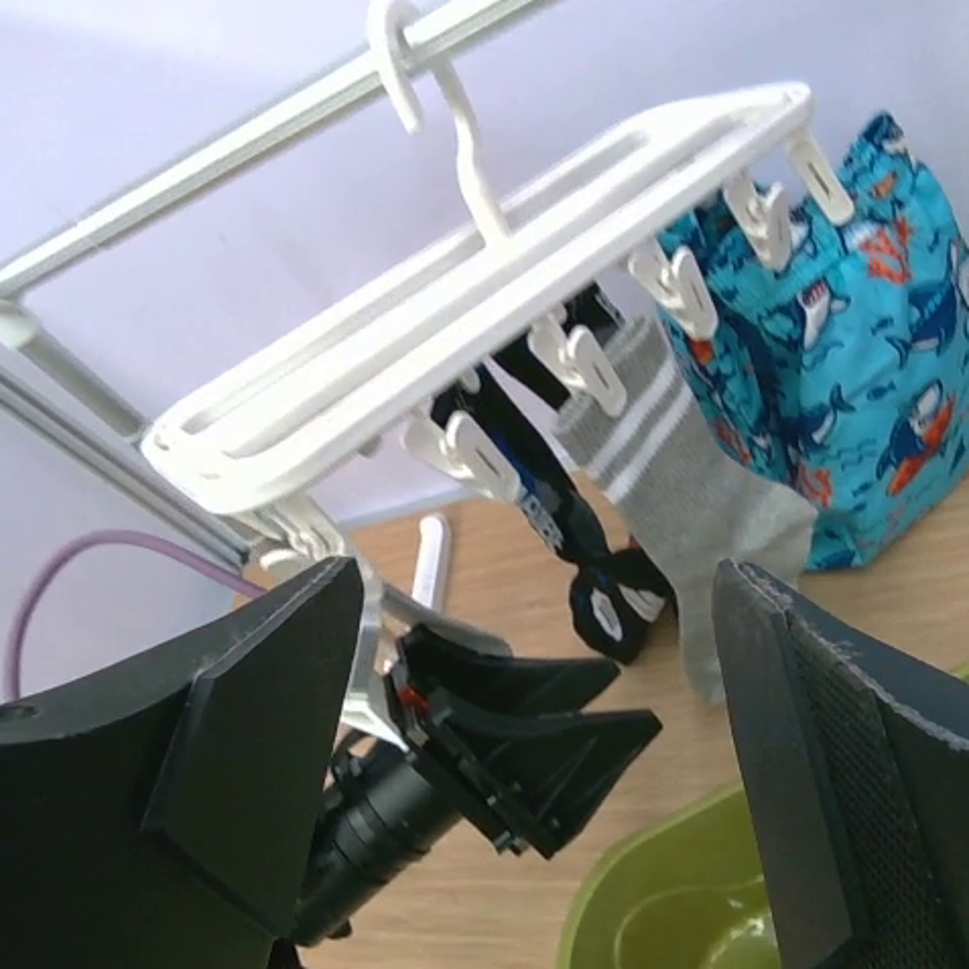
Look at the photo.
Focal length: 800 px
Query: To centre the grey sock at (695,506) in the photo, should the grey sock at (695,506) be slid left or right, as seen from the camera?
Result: left
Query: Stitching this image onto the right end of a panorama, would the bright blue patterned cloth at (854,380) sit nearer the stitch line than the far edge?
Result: no
